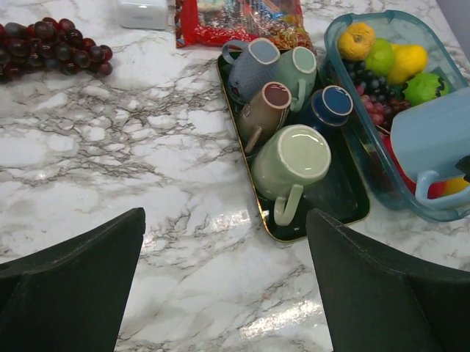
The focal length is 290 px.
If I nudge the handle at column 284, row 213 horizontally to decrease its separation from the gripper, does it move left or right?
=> left
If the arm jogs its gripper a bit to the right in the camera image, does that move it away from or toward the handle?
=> toward
